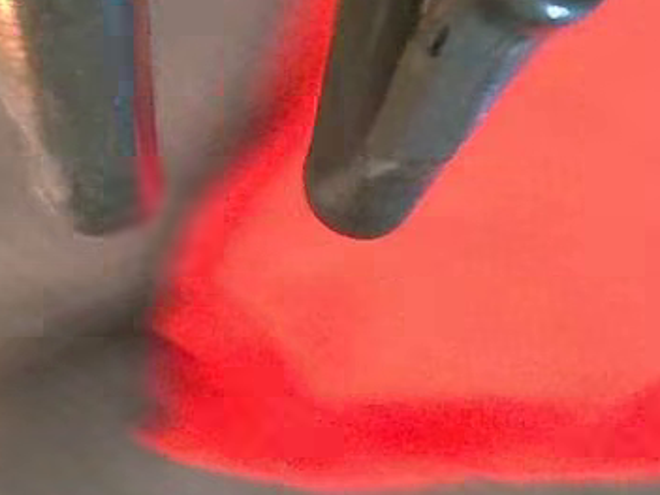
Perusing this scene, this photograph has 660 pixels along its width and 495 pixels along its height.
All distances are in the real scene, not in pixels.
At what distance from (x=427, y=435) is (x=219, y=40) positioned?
266mm

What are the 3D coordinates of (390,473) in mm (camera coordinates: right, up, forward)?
(34, -131, 441)

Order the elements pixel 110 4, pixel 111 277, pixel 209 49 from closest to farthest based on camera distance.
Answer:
1. pixel 110 4
2. pixel 209 49
3. pixel 111 277

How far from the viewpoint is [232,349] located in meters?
0.44

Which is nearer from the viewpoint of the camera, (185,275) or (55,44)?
(55,44)

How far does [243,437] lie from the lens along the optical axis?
42.4cm

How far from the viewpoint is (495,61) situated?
6.5cm

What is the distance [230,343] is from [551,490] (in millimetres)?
214

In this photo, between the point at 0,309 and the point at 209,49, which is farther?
the point at 0,309

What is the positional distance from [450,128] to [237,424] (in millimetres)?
375

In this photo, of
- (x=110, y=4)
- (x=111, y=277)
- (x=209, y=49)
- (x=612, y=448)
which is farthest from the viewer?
(x=612, y=448)

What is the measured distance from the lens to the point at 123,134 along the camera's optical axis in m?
0.07

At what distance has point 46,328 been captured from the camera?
41.5 cm

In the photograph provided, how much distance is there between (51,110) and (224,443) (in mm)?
379

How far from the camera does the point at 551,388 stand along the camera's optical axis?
472 mm

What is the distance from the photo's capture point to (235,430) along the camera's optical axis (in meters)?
0.42

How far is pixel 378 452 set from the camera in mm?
440

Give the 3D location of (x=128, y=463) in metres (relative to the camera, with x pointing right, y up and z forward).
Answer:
(-0.115, -0.124, 0.417)

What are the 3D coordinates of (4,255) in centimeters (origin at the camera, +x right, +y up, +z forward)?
(-16.6, -0.4, 36.4)

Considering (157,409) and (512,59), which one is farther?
(157,409)

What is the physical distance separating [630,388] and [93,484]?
33.2 centimetres

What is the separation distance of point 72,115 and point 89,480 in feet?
1.30

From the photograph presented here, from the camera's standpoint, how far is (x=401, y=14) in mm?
66
